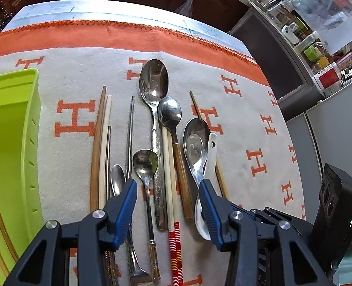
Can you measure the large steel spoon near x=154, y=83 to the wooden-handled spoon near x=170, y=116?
Roughly 4.6 centimetres.

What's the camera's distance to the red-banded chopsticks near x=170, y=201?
I'd say 16.5 centimetres.

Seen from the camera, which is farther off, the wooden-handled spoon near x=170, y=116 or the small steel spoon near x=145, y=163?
The wooden-handled spoon, it's more distant.

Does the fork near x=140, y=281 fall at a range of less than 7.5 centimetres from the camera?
No

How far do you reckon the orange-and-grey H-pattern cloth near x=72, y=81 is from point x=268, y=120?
Just about 36.6 centimetres.

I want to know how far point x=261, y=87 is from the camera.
I'd say 36.2 centimetres.

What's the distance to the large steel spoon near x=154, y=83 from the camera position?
Roughly 19.3 centimetres from the viewpoint.

